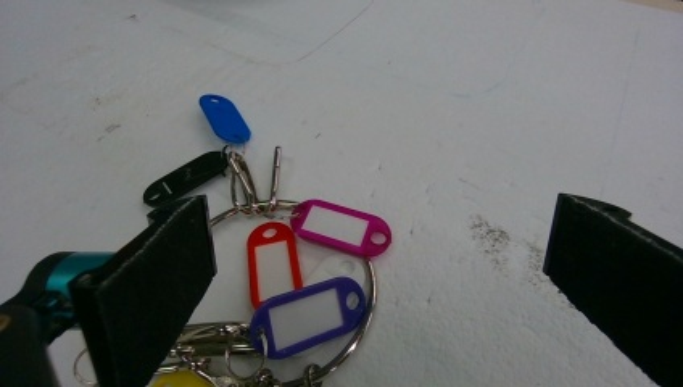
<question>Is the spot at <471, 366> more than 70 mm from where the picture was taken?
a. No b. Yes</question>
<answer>b</answer>
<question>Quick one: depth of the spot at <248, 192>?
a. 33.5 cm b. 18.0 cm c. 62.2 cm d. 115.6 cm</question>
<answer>b</answer>
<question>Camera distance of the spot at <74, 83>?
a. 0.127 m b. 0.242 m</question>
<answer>b</answer>
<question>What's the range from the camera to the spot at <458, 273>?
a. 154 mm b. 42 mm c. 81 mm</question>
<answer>a</answer>
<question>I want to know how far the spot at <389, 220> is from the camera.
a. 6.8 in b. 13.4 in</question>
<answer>a</answer>
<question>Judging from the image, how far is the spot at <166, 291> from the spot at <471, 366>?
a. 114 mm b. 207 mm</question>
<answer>a</answer>
